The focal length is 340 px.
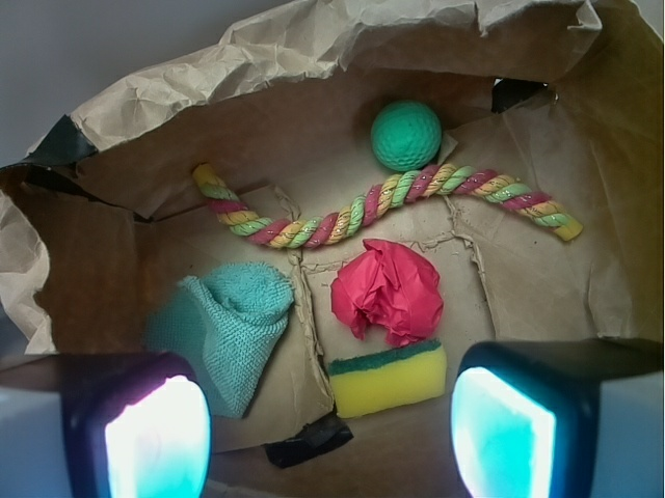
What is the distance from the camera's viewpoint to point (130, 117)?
0.12 meters

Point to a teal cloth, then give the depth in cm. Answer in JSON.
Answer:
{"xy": [234, 322], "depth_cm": 18.9}

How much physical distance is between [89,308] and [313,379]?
0.12 meters

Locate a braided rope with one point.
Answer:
(384, 202)

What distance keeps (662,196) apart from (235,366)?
220 millimetres

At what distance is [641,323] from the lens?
0.532 feet

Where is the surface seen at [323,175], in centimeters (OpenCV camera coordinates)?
(0.5, -5.0, 22.1)

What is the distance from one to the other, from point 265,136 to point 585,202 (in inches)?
7.51

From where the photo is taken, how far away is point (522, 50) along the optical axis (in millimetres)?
124

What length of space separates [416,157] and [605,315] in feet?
0.46

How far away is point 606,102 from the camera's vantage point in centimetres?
13.9

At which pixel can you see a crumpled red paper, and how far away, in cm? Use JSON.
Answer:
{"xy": [387, 289], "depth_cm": 16.9}

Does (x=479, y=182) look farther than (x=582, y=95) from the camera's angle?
Yes

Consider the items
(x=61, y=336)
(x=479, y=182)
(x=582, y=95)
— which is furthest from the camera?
(x=479, y=182)

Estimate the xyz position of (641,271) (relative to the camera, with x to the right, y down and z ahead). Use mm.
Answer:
(168, 9, 161)

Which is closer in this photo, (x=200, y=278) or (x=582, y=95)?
(x=582, y=95)

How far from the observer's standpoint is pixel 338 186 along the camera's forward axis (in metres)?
0.22

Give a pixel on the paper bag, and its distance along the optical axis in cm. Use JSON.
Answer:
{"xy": [313, 52], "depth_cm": 12.9}

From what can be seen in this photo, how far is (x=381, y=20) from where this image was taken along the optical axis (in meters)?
0.12

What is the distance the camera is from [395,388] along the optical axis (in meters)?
0.17

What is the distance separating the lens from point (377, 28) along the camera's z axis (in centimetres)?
11.8
